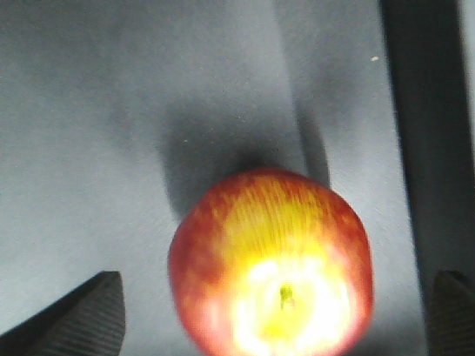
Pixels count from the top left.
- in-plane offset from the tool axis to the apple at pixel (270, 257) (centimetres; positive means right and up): -0.3, +0.4
